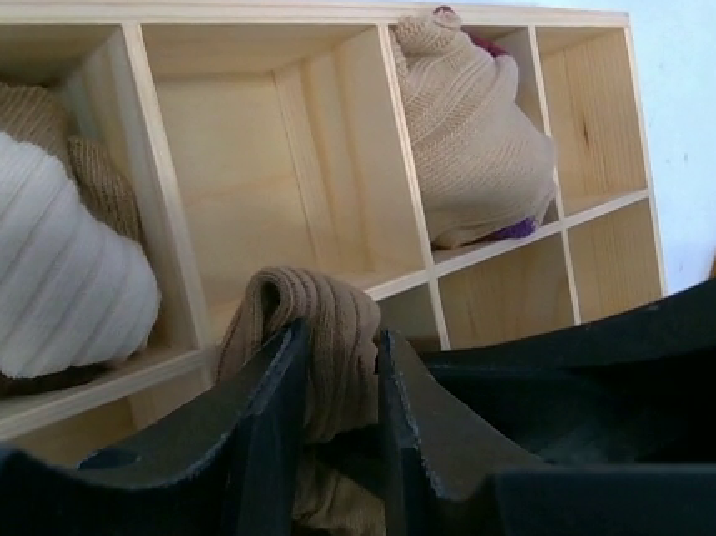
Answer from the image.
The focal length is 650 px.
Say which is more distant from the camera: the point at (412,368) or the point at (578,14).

The point at (578,14).

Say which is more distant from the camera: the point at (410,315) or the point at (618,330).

The point at (410,315).

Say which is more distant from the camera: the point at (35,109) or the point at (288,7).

The point at (288,7).

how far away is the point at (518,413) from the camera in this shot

Around 15.7 centimetres.

